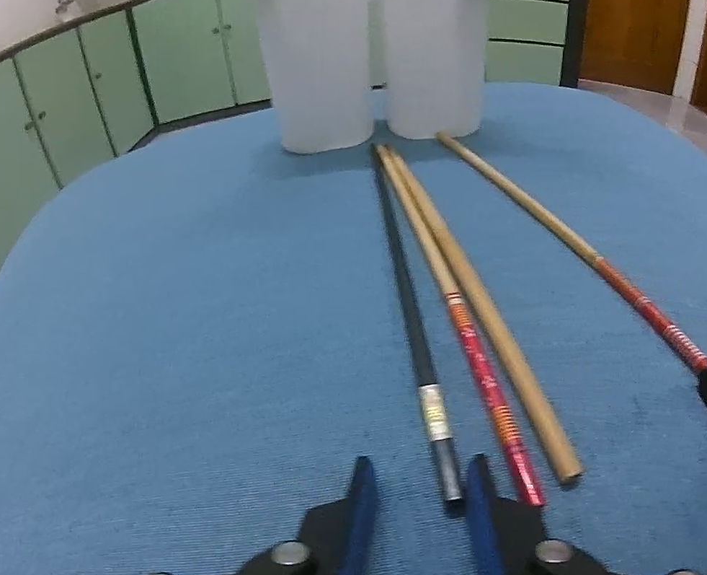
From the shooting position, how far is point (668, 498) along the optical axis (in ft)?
0.318

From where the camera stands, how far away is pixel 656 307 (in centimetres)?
14.9

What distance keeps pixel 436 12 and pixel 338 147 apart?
111mm

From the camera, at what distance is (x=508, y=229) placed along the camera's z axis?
203mm

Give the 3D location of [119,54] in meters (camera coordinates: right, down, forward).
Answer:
(-1.120, -1.115, 1.655)

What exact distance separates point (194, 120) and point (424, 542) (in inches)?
92.22

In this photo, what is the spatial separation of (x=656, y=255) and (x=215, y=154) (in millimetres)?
303

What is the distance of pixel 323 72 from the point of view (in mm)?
251

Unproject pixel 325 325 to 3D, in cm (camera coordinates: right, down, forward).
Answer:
(-1.1, 1.4, 17.0)

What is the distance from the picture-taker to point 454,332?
6.23 inches

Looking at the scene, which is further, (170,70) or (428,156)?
(170,70)

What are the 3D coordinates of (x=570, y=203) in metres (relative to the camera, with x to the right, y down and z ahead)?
(0.115, -0.049, 0.218)

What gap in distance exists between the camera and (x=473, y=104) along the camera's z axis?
0.279m

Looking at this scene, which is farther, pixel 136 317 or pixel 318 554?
pixel 136 317

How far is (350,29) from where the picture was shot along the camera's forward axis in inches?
9.23

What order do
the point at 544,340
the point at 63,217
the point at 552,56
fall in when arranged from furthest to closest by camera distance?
the point at 552,56
the point at 63,217
the point at 544,340

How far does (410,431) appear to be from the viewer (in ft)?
0.429

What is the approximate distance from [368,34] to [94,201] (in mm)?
235

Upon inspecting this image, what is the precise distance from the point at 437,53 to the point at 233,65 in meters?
1.980

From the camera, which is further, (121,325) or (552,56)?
(552,56)

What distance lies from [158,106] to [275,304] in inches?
89.93

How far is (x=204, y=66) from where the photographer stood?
6.148ft

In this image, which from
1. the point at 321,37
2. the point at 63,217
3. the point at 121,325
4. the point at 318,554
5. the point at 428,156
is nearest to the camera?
the point at 318,554
